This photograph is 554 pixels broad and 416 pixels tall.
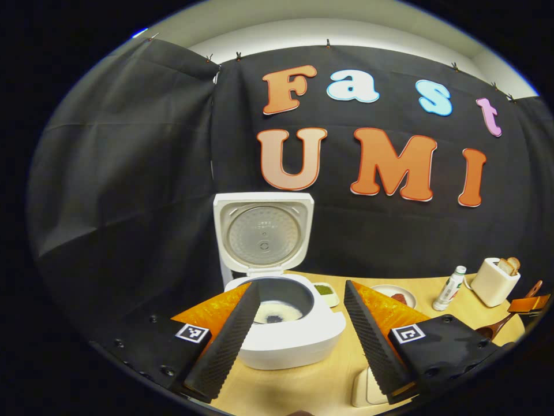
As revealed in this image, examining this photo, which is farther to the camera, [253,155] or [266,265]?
[253,155]

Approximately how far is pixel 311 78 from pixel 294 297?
3.292 ft

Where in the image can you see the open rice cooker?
[284,323]

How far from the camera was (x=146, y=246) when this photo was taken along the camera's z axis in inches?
22.63

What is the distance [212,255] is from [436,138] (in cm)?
128.5

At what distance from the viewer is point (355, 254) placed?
73.0cm

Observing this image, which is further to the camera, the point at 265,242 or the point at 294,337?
the point at 265,242

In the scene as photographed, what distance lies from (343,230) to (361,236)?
0.277 ft

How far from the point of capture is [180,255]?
2.485 ft

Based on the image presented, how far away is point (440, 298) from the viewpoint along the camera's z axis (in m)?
0.349

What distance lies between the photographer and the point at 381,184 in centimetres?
62.9

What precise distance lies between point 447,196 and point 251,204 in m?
0.736

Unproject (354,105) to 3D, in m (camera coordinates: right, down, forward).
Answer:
(0.301, -0.487, 0.605)

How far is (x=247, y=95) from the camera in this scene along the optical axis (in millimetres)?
802

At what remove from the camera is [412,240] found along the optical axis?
1.963ft

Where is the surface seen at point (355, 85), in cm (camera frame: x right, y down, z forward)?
(31.4, -60.5, 57.6)

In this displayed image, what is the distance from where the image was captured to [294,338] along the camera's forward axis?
9.28 inches

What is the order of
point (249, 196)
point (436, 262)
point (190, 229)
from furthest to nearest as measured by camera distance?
1. point (190, 229)
2. point (436, 262)
3. point (249, 196)
